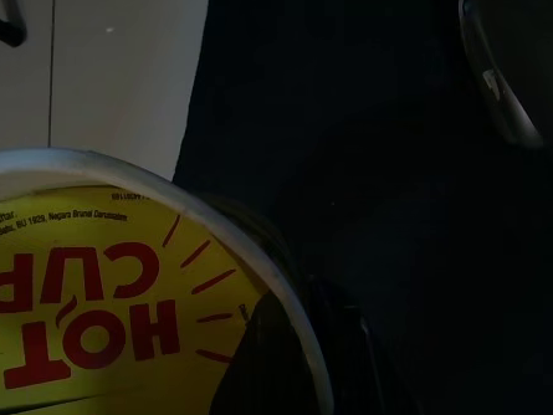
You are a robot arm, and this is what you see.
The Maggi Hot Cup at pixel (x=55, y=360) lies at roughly 10 centimeters from the camera.
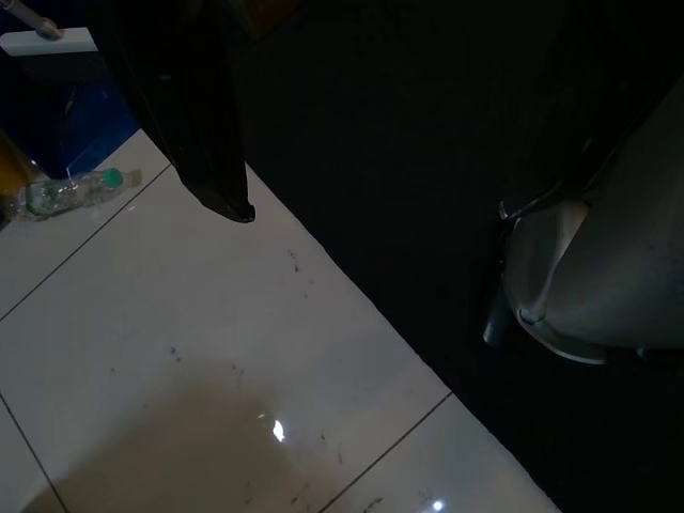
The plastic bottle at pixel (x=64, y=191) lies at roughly 75 centimeters from the camera.
